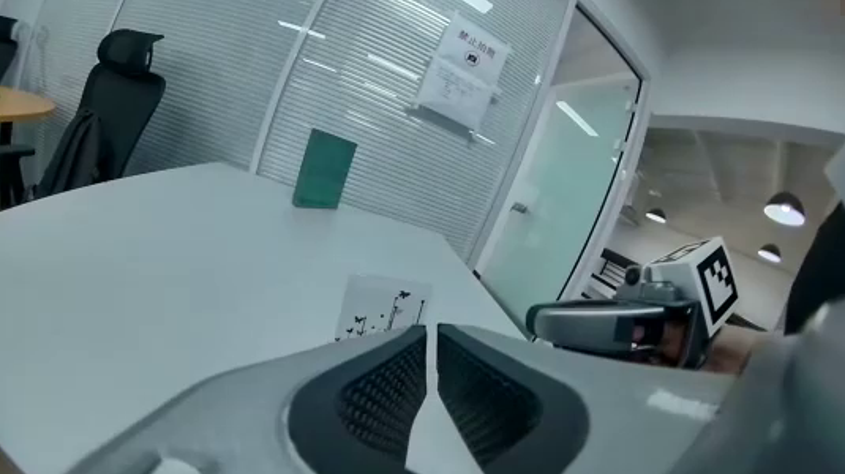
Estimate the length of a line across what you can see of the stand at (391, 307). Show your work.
True span ≈ 8.6 cm
Edge pixels: (341, 307), (424, 307)
Span in the image = 424 - 341 = 83 px
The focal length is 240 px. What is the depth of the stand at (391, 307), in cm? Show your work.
Depth = focal length * true span / span in the image = 240 * 8.6 / 83 = 24.9 cm
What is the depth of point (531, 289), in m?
1.937
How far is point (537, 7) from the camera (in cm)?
103.9
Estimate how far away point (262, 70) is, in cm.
76.0
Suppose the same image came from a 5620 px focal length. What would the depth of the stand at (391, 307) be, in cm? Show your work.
Depth = focal length * true span / span in the image = 5620 * 8.6 / 83 = 582.3 cm
